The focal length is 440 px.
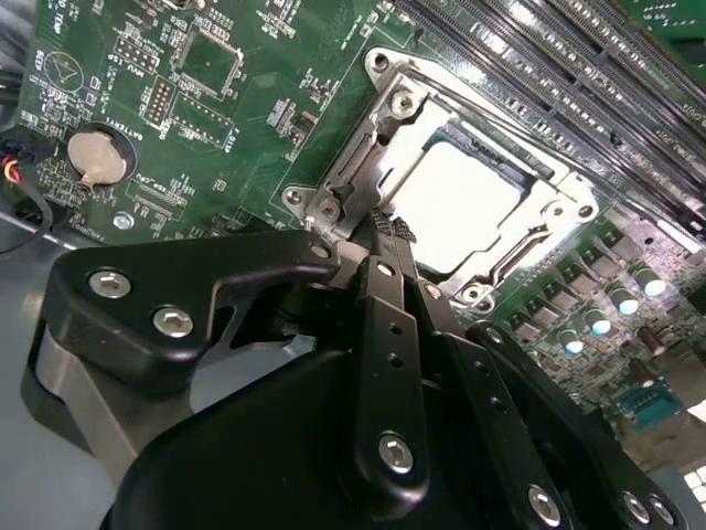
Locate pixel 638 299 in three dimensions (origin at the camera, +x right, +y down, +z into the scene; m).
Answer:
(0.123, 0.016, 0.185)

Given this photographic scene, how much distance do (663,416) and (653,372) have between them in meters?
0.025

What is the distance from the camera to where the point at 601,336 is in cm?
19.9

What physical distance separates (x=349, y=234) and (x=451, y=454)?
10.1cm

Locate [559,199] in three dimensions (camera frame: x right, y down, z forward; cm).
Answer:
(7.5, -2.3, 15.6)

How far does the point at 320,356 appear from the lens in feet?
0.280

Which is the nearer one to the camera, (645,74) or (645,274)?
(645,74)

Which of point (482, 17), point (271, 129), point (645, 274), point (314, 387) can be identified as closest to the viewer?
point (314, 387)

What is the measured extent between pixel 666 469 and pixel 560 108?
0.586 ft

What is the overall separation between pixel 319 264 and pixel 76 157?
0.348 feet

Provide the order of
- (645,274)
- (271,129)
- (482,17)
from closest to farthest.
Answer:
(482,17) → (271,129) → (645,274)

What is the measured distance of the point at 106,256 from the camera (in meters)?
0.075

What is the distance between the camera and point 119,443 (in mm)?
62

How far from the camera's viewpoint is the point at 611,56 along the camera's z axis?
5.17 inches

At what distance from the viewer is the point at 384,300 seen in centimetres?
10.4

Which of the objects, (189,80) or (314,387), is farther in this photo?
(189,80)

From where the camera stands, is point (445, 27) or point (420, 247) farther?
point (420, 247)

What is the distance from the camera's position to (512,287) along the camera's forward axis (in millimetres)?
185

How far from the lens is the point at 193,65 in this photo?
13.9cm

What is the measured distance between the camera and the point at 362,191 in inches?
6.07

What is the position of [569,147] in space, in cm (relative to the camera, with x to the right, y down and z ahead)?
(7.5, -4.0, 14.9)

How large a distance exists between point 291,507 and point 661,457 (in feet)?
0.738
